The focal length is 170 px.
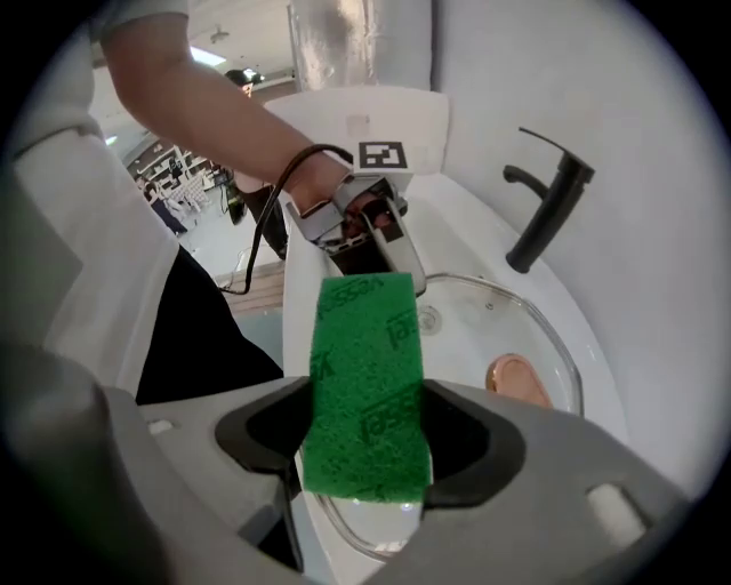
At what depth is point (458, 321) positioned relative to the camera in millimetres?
295

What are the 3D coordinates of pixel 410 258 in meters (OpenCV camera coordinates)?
(0.044, -0.033, 0.164)

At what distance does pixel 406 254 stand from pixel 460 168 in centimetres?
42.2

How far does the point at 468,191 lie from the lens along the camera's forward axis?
367 millimetres

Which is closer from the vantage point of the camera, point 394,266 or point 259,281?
point 394,266

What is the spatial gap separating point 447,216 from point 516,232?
0.476 ft

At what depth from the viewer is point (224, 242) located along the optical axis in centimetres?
177.5

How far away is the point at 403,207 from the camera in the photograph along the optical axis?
0.697 ft

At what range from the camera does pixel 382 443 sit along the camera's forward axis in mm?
86

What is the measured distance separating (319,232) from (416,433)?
0.656ft

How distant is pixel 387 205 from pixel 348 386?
0.545 feet

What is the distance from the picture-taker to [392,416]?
9.3cm

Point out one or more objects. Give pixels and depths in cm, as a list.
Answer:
- green sponge (369, 354): 10.5 cm

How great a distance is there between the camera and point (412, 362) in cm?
10.1

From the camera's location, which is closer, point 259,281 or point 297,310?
point 297,310

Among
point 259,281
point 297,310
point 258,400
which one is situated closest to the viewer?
point 258,400

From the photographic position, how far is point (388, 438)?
8.7cm

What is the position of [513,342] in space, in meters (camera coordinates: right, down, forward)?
(0.197, 0.067, 0.184)
